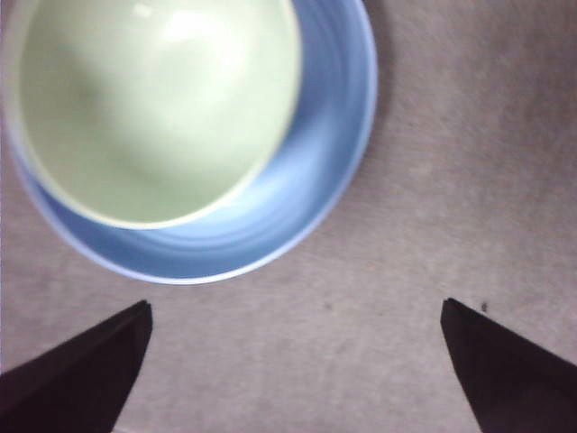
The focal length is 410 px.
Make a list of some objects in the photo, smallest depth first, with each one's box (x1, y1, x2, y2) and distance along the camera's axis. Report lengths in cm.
- blue bowl: [15, 0, 378, 284]; 21.8 cm
- light green cup: [3, 0, 301, 229]; 24.2 cm

